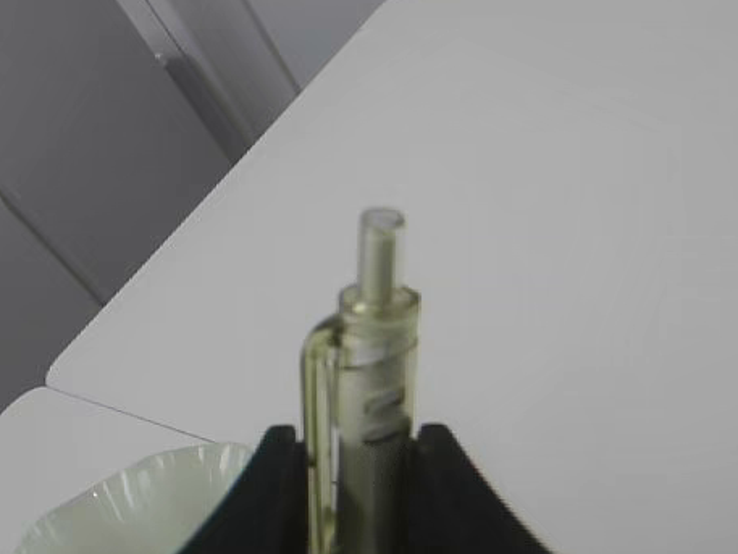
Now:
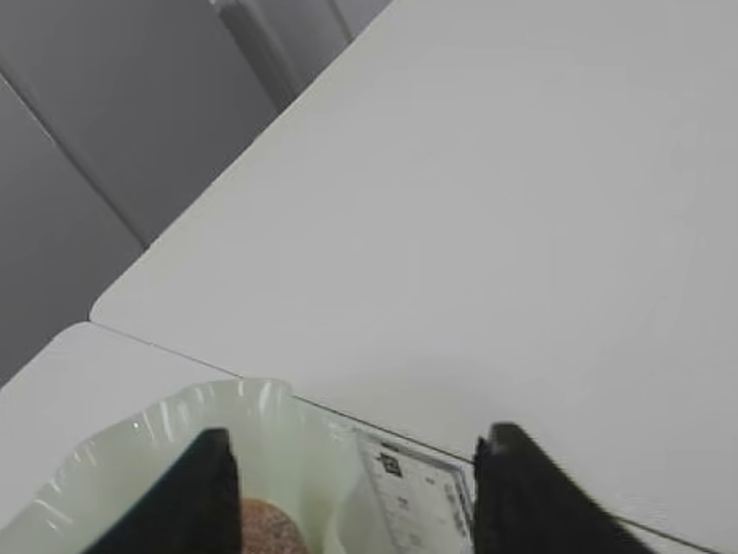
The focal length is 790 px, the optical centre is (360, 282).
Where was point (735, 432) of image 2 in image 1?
[674, 473]
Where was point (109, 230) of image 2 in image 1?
[60, 287]
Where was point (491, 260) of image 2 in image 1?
[441, 312]
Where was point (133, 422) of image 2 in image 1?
[92, 492]
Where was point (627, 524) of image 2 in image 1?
out of view
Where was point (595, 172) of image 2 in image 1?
[534, 222]
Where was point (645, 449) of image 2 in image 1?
[592, 494]
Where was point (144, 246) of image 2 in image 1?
[98, 303]
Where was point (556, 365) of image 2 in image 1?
[506, 414]
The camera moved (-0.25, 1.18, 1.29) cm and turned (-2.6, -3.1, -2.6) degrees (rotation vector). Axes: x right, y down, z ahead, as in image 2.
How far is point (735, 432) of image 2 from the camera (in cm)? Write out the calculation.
In image 1: (674, 473)
Lens distortion: small
Without the rotation = (674, 473) rotated by (2.6, 3.1, 2.6) degrees = (713, 455)
Parallax in y = 455 - 432 = 23 px
Pixels from centre = 455 - 282 = 173 px
Depth = (focal length * move down - pixels from centre * move ahead) / parallax = (790 * 1.18 - 173 * 1.29) / 23 = (932.2 - 223.17) / 23 = 709.03 / 23 = 30.8 cm
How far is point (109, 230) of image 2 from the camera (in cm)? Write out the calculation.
In image 1: (60, 287)
Lens distortion: small
Without the rotation = (60, 287) rotated by (2.6, 3.1, 2.6) degrees = (109, 239)
Parallax in y = 239 - 230 = 9 px, too small to triangulate
Depth by eye: about 112.5 cm
